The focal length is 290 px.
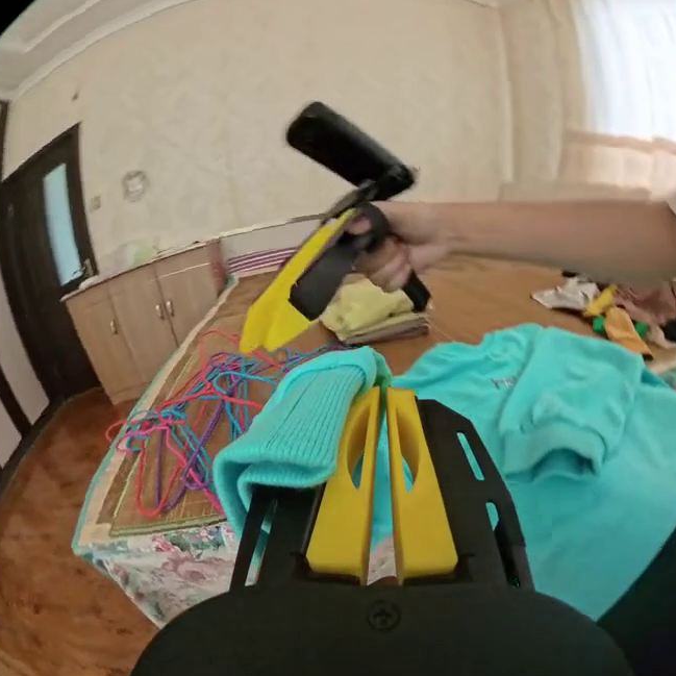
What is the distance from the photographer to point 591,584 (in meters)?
0.12

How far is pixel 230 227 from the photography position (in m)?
2.08

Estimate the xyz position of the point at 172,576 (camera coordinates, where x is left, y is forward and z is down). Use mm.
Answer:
(281, 323, 346)

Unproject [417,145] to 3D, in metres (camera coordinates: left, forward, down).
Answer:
(-0.541, 2.014, -1.531)

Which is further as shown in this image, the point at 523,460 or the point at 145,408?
the point at 145,408

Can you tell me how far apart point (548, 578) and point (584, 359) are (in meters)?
0.49

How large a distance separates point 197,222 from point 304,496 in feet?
7.87

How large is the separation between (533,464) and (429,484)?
9.23 inches

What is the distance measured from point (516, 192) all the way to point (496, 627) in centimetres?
282.2

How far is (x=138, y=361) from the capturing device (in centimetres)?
183.9

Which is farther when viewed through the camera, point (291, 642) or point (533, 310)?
point (533, 310)

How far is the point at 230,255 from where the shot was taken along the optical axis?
2148 mm

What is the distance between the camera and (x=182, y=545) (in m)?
0.31

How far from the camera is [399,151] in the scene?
6.623 feet

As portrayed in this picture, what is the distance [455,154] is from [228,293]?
2018 mm

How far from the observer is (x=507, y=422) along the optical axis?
0.37 meters

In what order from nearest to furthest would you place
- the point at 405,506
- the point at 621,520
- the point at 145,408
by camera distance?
the point at 405,506 → the point at 621,520 → the point at 145,408

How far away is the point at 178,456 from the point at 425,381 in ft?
1.49

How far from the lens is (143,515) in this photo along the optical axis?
1.120ft

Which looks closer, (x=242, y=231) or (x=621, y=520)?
(x=621, y=520)

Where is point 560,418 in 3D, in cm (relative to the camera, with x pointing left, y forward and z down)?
(-23.9, 24.8, 8.0)

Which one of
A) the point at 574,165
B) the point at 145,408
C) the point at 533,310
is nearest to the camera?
the point at 145,408

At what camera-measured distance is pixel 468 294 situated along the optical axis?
105.6 cm
